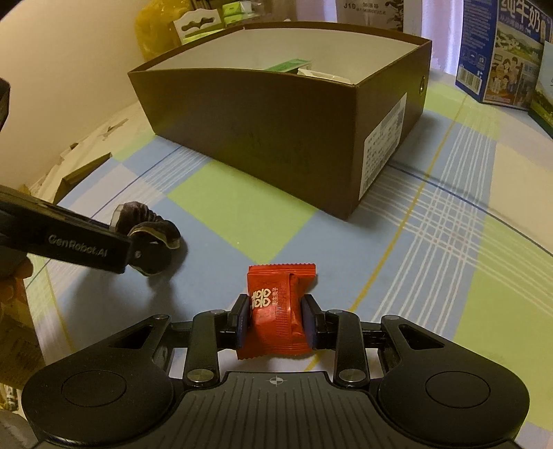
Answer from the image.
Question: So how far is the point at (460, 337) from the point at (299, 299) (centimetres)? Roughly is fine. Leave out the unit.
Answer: 12

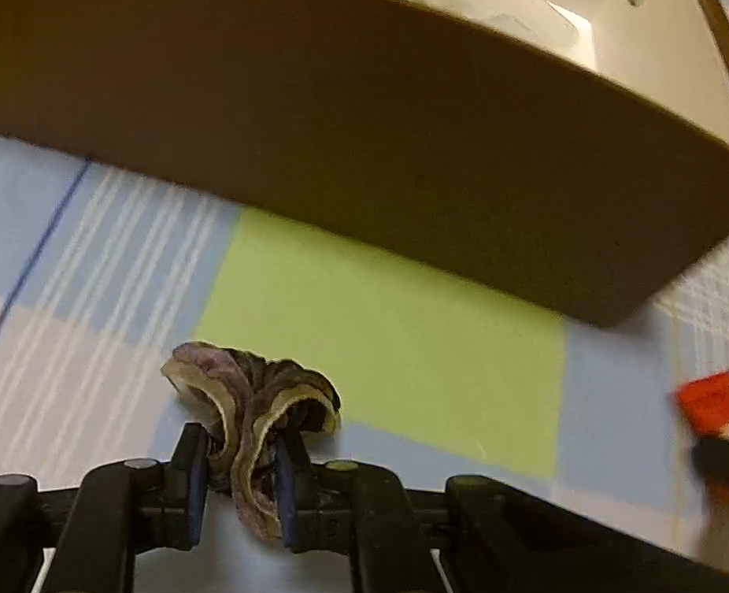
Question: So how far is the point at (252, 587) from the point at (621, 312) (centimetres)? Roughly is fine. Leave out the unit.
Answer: 18

